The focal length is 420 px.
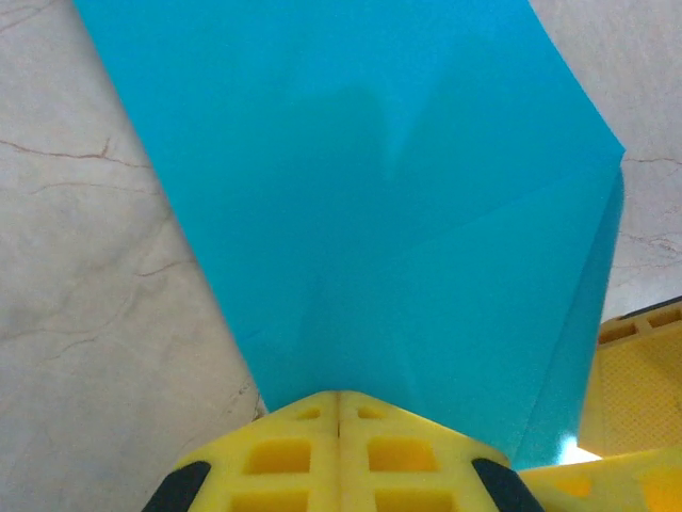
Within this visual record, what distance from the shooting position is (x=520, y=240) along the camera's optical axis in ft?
0.372

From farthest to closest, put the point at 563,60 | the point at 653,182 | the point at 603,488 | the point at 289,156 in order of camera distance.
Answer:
the point at 653,182 > the point at 563,60 > the point at 289,156 > the point at 603,488

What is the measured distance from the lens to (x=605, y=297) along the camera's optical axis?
133 millimetres

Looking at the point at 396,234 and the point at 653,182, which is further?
the point at 653,182

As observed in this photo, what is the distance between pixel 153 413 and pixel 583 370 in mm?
106

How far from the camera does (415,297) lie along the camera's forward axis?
9.9 cm

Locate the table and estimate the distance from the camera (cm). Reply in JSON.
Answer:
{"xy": [96, 320], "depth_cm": 7.5}

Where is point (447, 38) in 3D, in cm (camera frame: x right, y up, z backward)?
(2.7, 5.2, -10.0)

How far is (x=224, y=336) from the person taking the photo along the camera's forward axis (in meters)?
0.084

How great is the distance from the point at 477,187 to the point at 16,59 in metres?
0.097

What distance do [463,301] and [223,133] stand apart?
0.069 metres

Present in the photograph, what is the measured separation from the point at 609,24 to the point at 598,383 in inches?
4.13

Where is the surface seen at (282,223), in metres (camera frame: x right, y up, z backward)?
(-0.011, 0.007, -0.086)

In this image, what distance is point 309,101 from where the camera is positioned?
86mm

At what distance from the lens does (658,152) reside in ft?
0.453

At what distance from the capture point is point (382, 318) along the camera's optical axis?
9.6cm

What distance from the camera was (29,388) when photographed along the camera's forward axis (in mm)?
71

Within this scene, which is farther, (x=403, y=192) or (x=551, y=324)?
(x=551, y=324)
